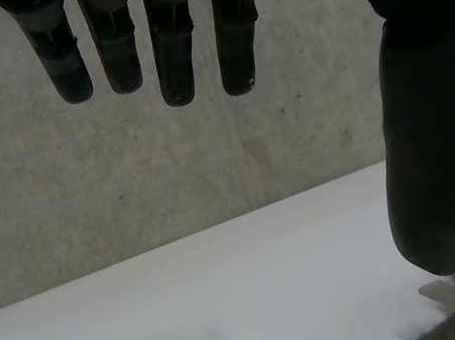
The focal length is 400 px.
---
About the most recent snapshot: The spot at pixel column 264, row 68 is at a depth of 70.4cm.
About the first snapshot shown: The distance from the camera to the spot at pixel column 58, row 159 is 60.7cm.
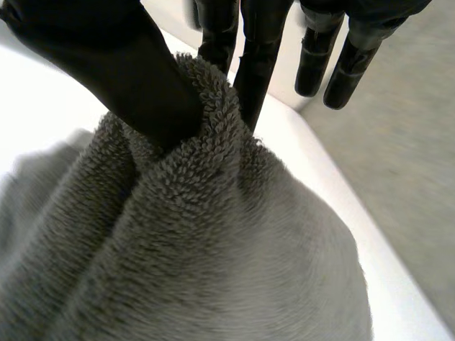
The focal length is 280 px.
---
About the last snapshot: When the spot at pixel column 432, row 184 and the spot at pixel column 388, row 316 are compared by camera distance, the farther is the spot at pixel column 432, row 184.
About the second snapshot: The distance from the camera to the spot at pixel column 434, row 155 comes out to 57.1cm.
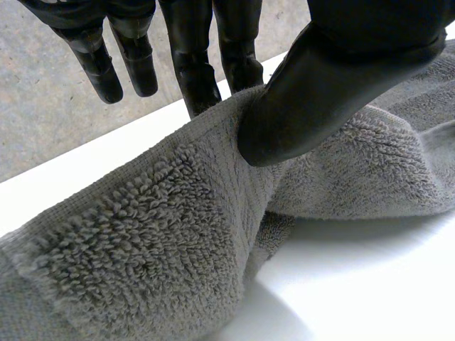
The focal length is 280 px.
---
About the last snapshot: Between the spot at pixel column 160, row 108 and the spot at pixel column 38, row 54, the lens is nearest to the spot at pixel column 38, row 54.
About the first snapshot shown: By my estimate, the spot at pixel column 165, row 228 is 66.2cm from the camera.
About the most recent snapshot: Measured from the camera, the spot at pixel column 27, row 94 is 55.3cm away.
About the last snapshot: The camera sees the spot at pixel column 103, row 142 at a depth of 61.3cm.
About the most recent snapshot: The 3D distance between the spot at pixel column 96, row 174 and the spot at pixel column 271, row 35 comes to 64.9cm.
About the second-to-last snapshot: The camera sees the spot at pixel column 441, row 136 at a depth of 56.8cm.
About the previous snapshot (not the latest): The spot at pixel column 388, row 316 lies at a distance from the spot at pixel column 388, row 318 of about 0.7cm.
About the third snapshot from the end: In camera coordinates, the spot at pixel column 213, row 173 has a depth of 68.4cm.
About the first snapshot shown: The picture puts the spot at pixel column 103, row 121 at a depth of 62.5cm.
